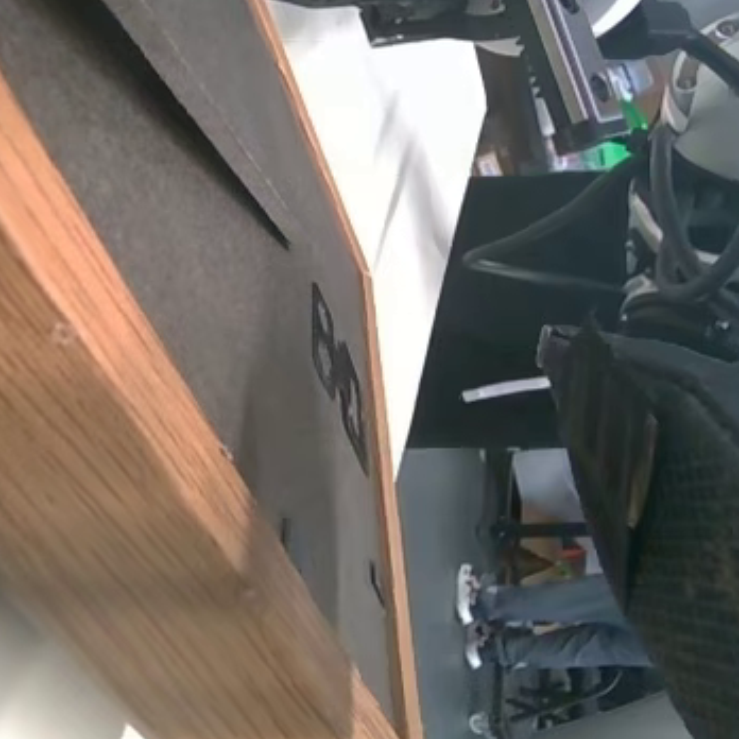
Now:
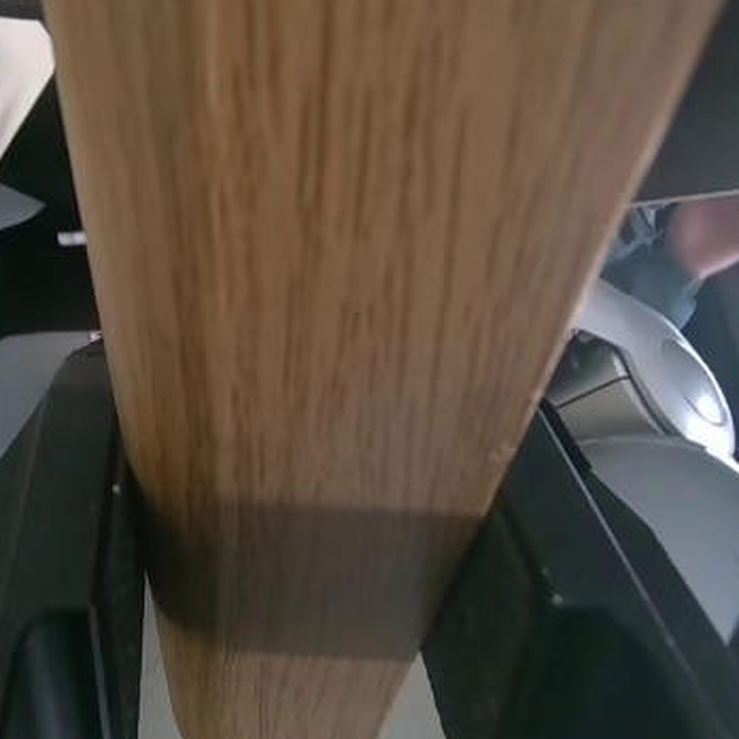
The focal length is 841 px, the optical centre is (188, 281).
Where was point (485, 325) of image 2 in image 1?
moved
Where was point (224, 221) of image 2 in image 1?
moved
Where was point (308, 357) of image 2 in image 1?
moved
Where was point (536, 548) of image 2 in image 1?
on the gripper
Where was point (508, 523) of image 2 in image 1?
on the gripper
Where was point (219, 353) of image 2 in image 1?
moved
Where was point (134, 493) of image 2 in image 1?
on the gripper
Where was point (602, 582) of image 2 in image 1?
on the gripper
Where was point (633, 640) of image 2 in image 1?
on the gripper
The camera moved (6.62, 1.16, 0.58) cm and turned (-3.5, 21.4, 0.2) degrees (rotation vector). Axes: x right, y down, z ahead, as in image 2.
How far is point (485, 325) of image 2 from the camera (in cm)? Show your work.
In image 1: it moved, so can't triangulate
Depth by eye ~ 5.1 cm
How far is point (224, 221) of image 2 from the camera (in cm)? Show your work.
In image 1: it moved, so can't triangulate
Depth by eye ~ 4.8 cm
